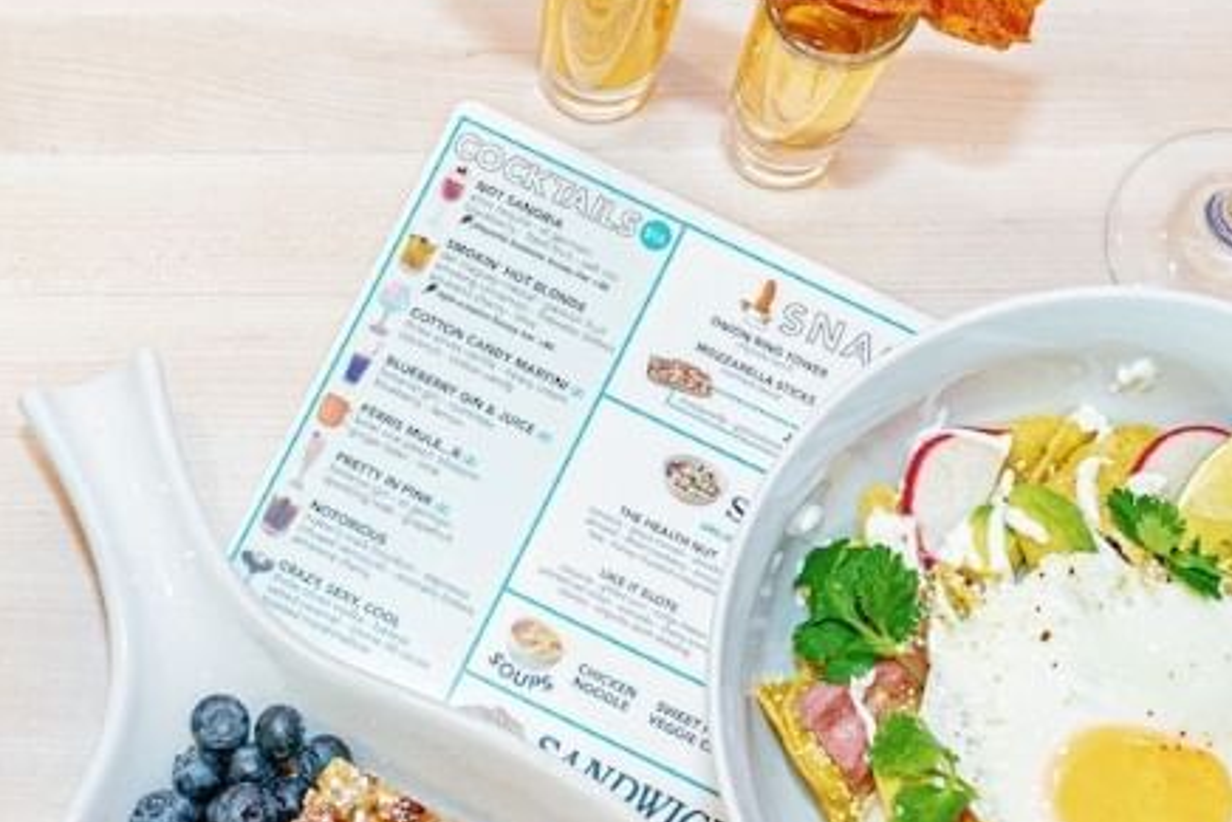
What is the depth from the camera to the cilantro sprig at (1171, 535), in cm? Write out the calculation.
Opposite edges: (1103, 496), (1221, 592)
True span across the line of sight ≈ 4.2 cm
Apparent span = √((1221 - 1103)² + (592 - 496)²) = 152 px
Focal length ≈ 2660 px
Depth = focal length × true span / apparent span = 2660 × 4.2 / 152 = 73.5 cm
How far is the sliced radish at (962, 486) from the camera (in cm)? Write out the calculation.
Opposite edges: (946, 429), (946, 556)
True span across the line of sight ≈ 3.6 cm
Apparent span = 556 - 429 = 127 px
Depth = focal length × true span / apparent span = 2660 × 3.6 / 127 = 75.4 cm
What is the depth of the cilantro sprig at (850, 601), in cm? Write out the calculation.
Opposite edges: (847, 538), (847, 682)
True span across the line of sight ≈ 3.9 cm
Apparent span = 682 - 538 = 144 px
Depth = focal length × true span / apparent span = 2660 × 3.9 / 144 = 72.0 cm
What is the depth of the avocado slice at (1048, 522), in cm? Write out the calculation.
Opposite edges: (1012, 487), (1096, 548)
True span across the line of sight ≈ 2.9 cm
Apparent span = √((1096 - 1012)² + (548 - 487)²) = 104 px
Depth = focal length × true span / apparent span = 2660 × 2.9 / 104 = 74.2 cm
